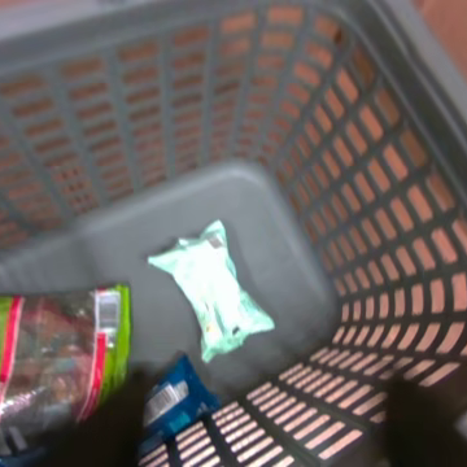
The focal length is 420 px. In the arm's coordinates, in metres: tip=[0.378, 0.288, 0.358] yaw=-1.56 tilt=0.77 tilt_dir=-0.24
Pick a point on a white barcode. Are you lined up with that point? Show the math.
White barcode: at (170, 395)
Spot straight below the gripper: (180, 362)
Error right in the image: about -0.008 m
Error up in the image: about -0.028 m
Image right, in the arm's axes = (cos(yaw), sin(yaw)) = (cos(-1.56), sin(-1.56)) = (0.011, -1.000)
Image up, in the arm's axes = (-sin(yaw), cos(yaw)) = (1.000, 0.011)
Move = error right * image right + error up * image up = -0.008 * (0.011, -1.000) + (-0.028) * (1.000, 0.011) = (-0.028, 0.008) m
Target = tip + move = (0.378, 0.288) + (-0.028, 0.008) = (0.350, 0.296) m
Length of the move = sqrt((-0.028)^2 + 0.008^2) = 0.029 m
Lined up (within 0.02 m)? 0.029 >= 0.02, so no
